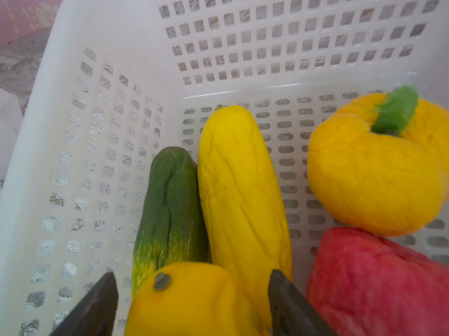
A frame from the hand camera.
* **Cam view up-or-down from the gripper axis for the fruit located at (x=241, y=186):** Up.
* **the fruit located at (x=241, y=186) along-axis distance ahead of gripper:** 0.035m.
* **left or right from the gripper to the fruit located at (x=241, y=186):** Right.
